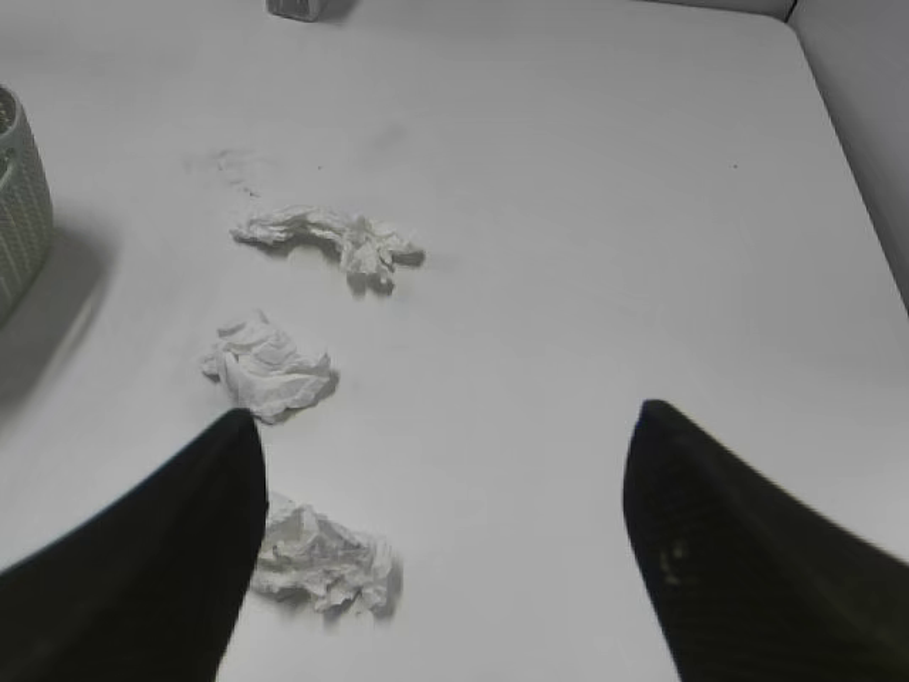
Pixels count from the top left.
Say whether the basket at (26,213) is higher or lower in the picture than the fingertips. Higher.
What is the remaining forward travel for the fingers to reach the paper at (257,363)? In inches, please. Around 8.9 in.
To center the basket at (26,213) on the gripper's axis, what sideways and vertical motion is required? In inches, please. 8.0 in left, then 0.9 in down.
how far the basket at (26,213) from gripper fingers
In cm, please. Around 31.4 cm.
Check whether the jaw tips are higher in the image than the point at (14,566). Yes.
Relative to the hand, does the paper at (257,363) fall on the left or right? Left.
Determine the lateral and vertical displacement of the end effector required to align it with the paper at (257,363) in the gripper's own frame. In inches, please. 3.9 in left, then 4.0 in down.
